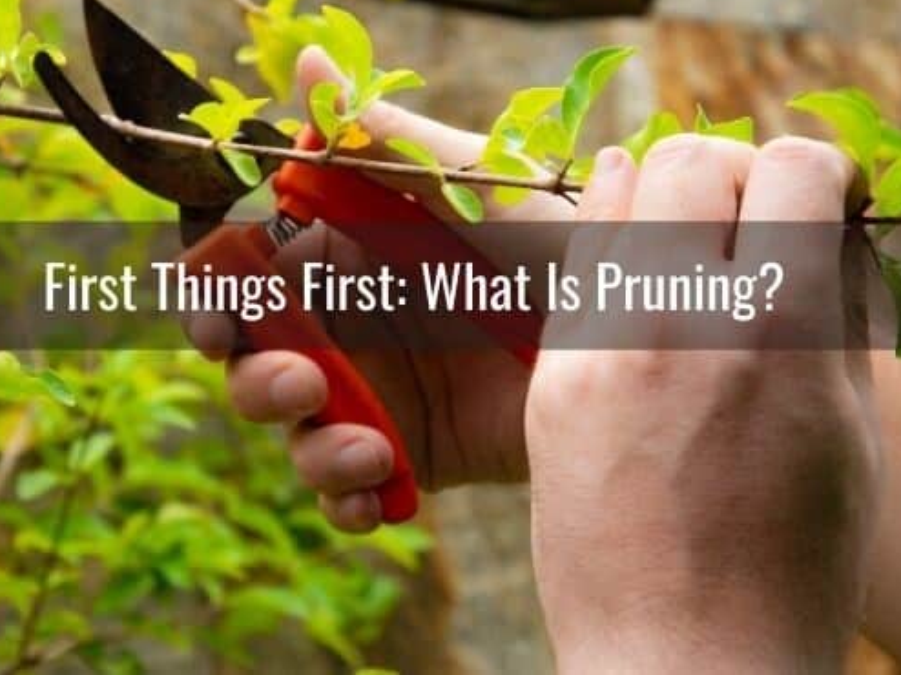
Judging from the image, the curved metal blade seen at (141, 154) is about 69 mm long.
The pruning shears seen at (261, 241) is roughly 53 mm across.
